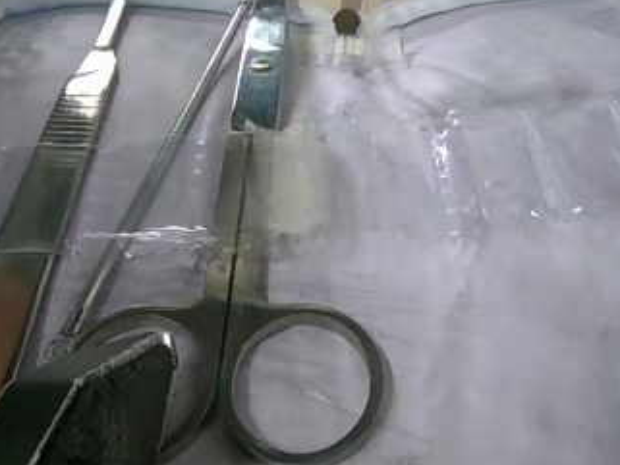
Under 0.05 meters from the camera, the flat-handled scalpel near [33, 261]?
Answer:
No.
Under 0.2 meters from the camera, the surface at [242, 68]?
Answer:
Yes.
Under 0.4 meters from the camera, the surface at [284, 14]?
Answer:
Yes.
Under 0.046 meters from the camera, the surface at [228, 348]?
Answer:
No.
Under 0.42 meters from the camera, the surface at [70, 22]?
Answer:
Yes.
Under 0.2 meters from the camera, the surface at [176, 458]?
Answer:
Yes.
